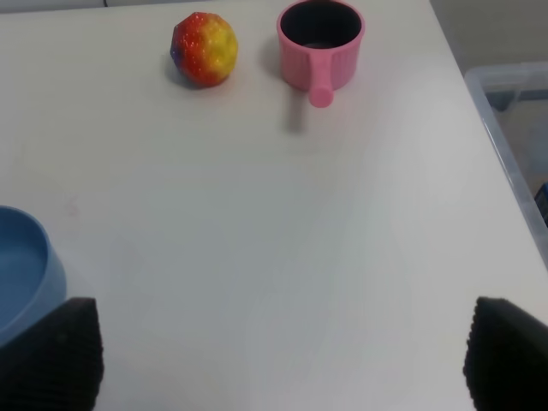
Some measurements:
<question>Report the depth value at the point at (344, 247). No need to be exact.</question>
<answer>42cm.</answer>
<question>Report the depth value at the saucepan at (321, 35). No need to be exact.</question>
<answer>57cm.</answer>
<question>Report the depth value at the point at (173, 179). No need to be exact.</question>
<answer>47cm.</answer>
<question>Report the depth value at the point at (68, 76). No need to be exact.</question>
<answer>56cm.</answer>
